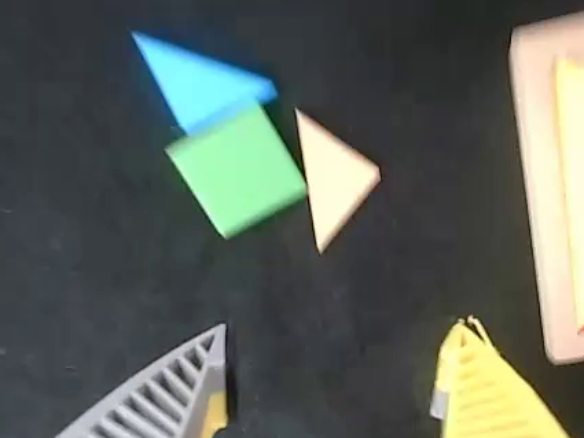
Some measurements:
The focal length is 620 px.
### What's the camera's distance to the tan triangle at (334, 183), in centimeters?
21.1cm

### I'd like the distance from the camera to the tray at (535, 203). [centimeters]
21.6cm

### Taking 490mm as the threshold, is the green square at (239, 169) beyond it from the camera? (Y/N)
N

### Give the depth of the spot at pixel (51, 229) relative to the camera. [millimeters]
219mm

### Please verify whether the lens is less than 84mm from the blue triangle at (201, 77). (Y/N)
N

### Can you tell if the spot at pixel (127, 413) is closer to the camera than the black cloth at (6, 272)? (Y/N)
Y

